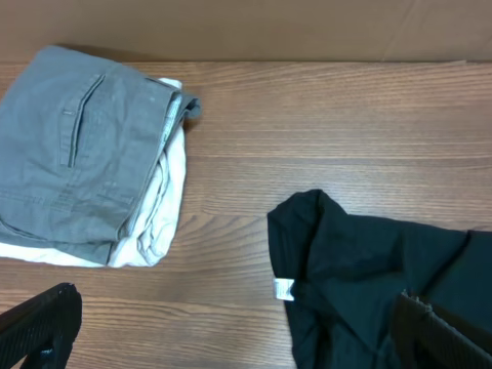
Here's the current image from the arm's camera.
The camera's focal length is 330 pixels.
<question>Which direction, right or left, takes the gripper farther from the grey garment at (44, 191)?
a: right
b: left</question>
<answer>a</answer>
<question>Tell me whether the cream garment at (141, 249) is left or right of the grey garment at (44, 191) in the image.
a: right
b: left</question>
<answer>a</answer>
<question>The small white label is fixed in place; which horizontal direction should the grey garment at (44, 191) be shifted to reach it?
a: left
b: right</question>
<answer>b</answer>
